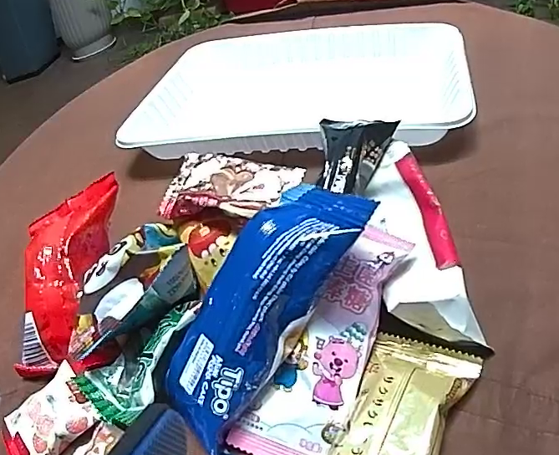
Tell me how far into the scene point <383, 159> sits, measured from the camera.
Depth: 29.7 centimetres.
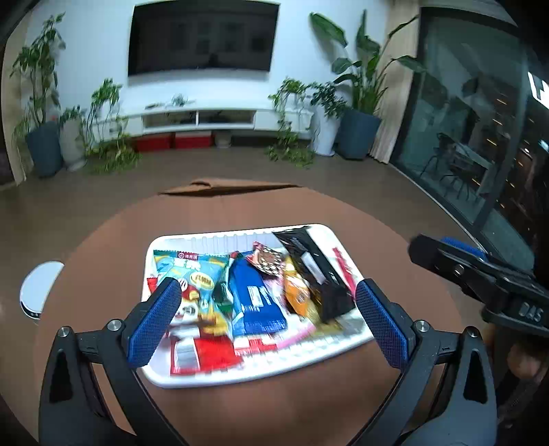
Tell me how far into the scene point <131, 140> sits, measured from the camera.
Depth: 141.9 centimetres.
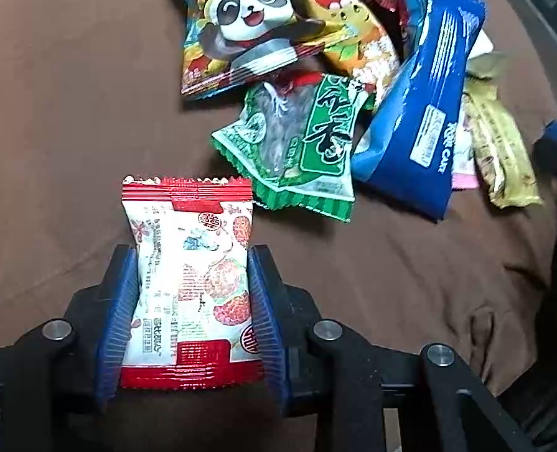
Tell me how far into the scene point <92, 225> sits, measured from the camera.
Depth: 13.1 centimetres.
